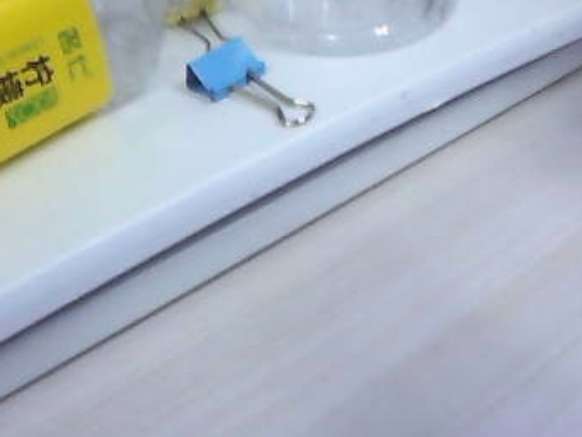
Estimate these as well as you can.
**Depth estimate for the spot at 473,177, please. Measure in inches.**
12.8 in

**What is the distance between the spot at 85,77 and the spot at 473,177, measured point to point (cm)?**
16.4 cm

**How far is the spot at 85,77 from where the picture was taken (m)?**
0.251 m

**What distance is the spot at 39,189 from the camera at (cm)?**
24.3 cm

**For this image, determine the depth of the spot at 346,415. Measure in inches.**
9.6 in

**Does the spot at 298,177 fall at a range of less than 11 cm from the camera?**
No

